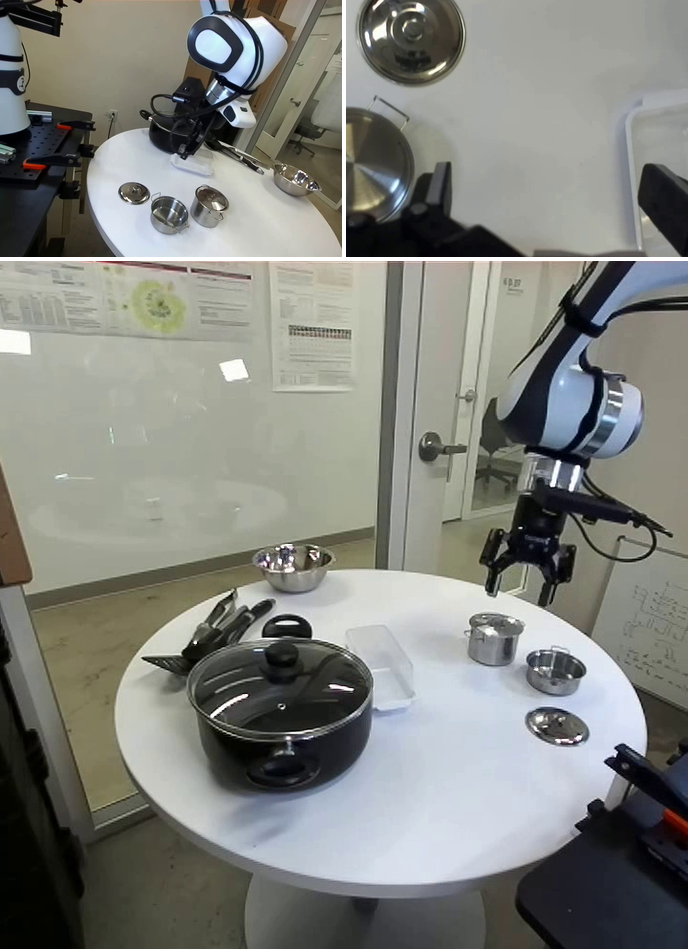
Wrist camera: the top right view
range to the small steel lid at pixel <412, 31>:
30 centimeters
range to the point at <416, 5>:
30 centimeters
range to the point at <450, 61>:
31 centimeters
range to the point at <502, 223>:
34 centimeters
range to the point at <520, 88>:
33 centimeters
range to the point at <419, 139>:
31 centimeters
